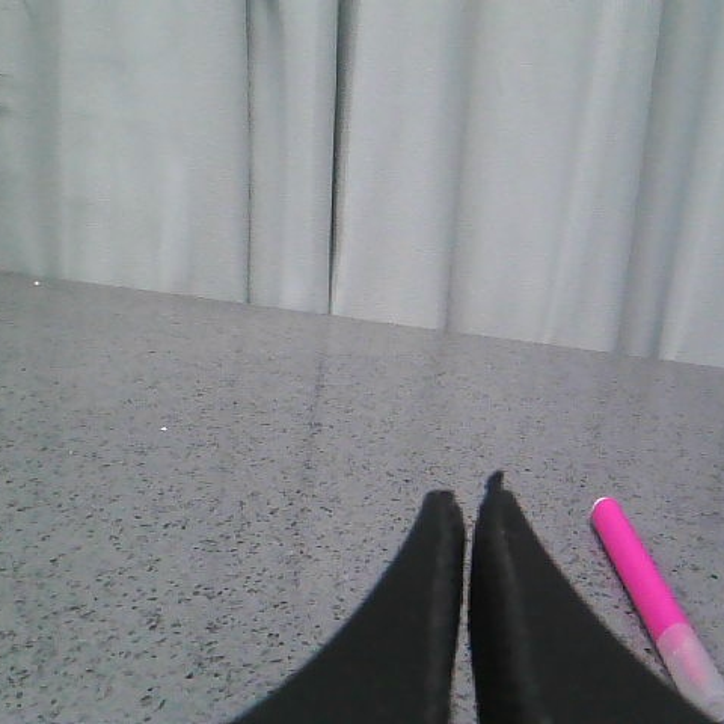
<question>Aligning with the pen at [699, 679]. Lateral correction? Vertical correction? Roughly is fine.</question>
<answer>80 mm right and 131 mm down.</answer>
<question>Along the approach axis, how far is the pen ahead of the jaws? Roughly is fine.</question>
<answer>102 mm.</answer>
